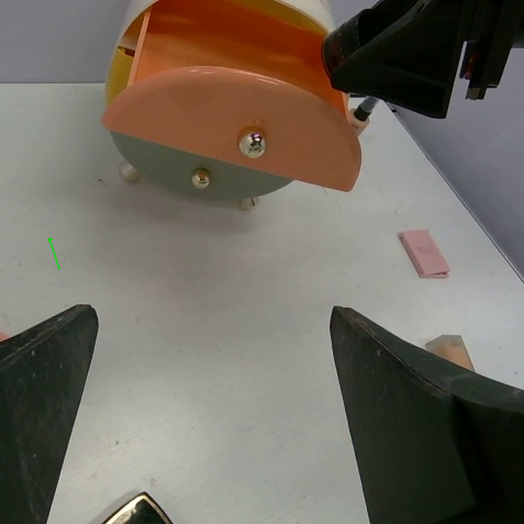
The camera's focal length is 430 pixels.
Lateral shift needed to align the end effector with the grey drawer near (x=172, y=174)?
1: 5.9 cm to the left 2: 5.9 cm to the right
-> 1: 5.9 cm to the left
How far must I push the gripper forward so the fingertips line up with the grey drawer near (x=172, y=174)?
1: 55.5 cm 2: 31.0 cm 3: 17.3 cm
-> 2: 31.0 cm
